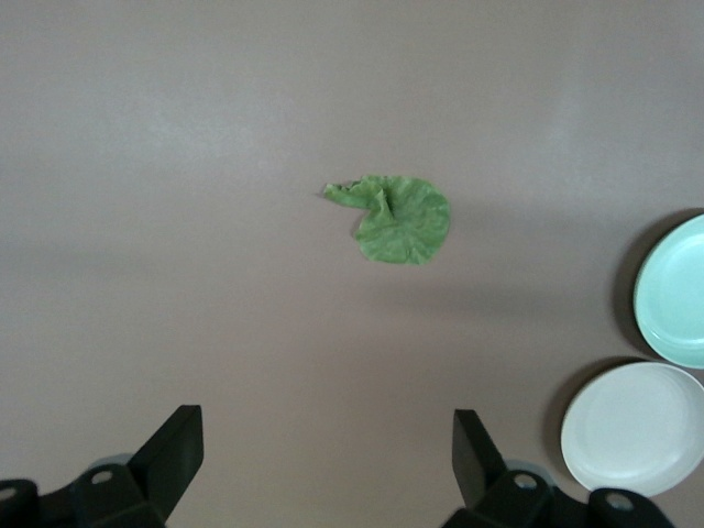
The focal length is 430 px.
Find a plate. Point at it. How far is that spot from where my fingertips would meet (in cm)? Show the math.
Where the fingertips would meet: pixel (328, 429), depth: about 16.4 cm
Plate: pixel (668, 299), depth: about 52.6 cm
Ahead = object depth - fingertip depth = 52.6 - 16.4 = 36.2 cm
Right of the fingertips: about 40.0 cm
Down from the fingertips: about -2.4 cm
Straight-line distance = sqrt(ahead^2 + right^2 + down^2) = sqrt(36.2^2 + 40.0^2 + (-2.4)^2) = 54.0 cm
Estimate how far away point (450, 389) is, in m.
0.555
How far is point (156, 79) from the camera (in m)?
0.465
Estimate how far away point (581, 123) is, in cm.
48.7
